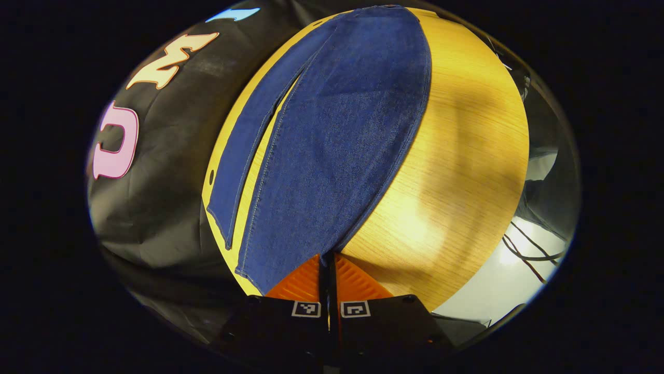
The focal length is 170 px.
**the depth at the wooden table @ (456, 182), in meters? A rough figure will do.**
0.09 m

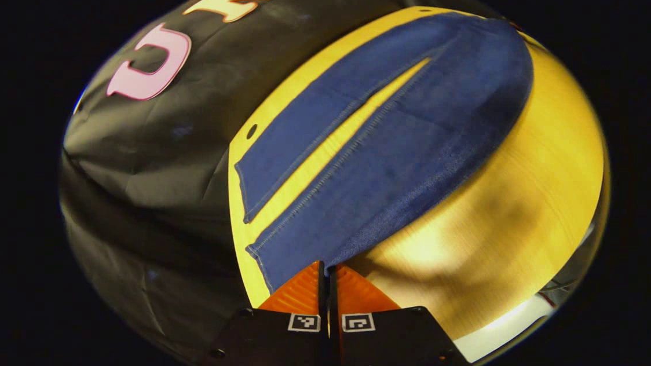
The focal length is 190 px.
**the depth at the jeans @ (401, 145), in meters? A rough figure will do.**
0.18 m

